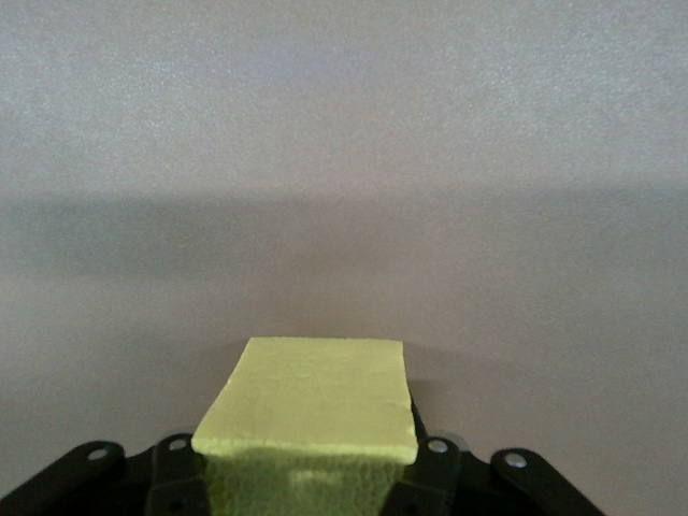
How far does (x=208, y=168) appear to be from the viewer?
0.146 metres

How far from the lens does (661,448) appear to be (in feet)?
0.538

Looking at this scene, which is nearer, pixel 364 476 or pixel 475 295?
pixel 364 476

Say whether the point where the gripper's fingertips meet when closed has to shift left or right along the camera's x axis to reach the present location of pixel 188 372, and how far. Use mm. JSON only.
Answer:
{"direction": "left", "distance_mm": 54}

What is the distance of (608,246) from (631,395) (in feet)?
0.199

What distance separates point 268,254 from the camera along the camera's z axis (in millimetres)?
153

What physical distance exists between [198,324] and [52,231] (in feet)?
0.211

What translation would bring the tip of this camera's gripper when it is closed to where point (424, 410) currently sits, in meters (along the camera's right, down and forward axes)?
(0.041, -0.004, 0.001)

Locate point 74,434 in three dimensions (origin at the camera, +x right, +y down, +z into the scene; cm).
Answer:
(-11.8, 7.5, 17.9)

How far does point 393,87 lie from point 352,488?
120 mm

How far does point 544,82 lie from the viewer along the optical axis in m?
0.133

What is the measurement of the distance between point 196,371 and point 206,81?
0.359ft

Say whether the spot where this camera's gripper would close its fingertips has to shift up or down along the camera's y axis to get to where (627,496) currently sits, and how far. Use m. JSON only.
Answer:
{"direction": "down", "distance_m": 0.034}

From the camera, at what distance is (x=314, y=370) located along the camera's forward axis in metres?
0.136

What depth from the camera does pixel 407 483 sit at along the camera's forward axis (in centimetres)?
9.2

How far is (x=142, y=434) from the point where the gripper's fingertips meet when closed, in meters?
0.079

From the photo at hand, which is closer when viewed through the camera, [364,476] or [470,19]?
[364,476]

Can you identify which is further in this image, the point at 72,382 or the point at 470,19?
the point at 72,382

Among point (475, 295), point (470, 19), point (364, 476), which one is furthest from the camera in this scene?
point (475, 295)

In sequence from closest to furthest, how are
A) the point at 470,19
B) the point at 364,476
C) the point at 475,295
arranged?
1. the point at 364,476
2. the point at 470,19
3. the point at 475,295

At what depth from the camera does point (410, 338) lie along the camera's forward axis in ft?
0.518

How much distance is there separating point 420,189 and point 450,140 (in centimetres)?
1.9

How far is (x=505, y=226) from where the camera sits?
0.145 metres

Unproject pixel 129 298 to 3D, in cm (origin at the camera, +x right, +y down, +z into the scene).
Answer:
(-8.5, 1.4, 16.1)

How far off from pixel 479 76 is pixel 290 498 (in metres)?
0.136

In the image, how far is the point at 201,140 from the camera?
0.144 metres

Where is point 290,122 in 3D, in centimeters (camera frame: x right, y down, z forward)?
(-1.9, -4.8, 14.1)
